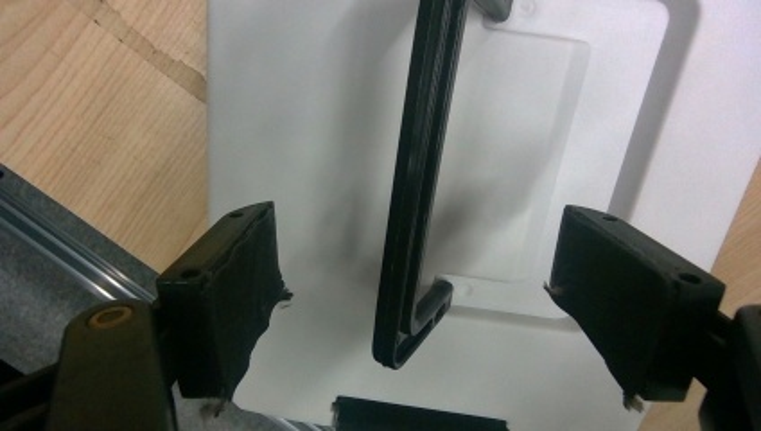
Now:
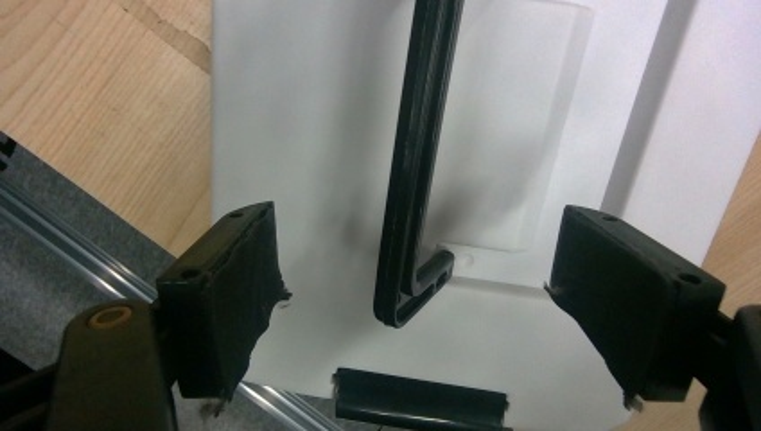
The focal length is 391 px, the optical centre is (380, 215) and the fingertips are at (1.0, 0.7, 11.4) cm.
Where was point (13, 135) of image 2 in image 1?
[8, 164]
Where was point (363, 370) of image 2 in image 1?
[365, 399]
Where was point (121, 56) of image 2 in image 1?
[116, 86]
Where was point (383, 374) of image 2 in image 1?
[386, 403]
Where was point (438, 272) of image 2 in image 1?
[437, 305]
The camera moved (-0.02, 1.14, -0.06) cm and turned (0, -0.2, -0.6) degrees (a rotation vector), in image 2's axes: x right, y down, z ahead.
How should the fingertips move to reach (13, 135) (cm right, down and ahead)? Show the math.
Same point in image 1: (8, 164)
Lens distortion: small
Corrected for the turn = (8, 164) rotated by (0, 0.2, 0.6) degrees = (11, 160)
Disparity in y = 160 − 135 = 25 px
Pixels from centre = 160 − 215 = -55 px
Depth = (focal length × move down − pixels from centre × move ahead) / disparity = (391 × 1.14 − (-55) × (-0.06)) / 25 = (445.74 − 3.3) / 25 = 442.44 / 25 = 17.7 cm
Right of the camera ≈ -16.8 cm
Down from the camera ≈ -3.7 cm
Offset = (right, down, depth) − fingertips = (-16.8, -3.7, 17.7) − (1.0, 0.7, 11.4) = (-17.8, -4.4, 6.3) cm
Between the fingers? no
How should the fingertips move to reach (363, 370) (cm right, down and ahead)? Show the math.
Same point in image 1: (365, 399)
Lens distortion: small
Corrected for the turn = (365, 399) rotated by (0, 0.2, 0.6) degrees = (364, 399)
Disparity in y = 399 − 370 = 29 px
Pixels from centre = 399 − 215 = 184 px
Depth = (focal length × move down − pixels from centre × move ahead) / disparity = (391 × 1.14 − 184 × (-0.06)) / 29 = (445.74 − (-11.04)) / 29 = 456.78 / 29 = 15.8 cm
Right of the camera = (x − centre x) × depth / focal length = (363 − 380) × 15.8 / 391 = -0.7 cm
Down from the camera = (y − centre y) × depth / focal length = (370 − 215) × 15.8 / 391 = 6.3 cm
Offset = (right, down, depth) − fingertips = (-0.7, 6.3, 15.8) − (1.0, 0.7, 11.4) = (-1.7, 5.6, 4.4) cm
Between the fingers? no
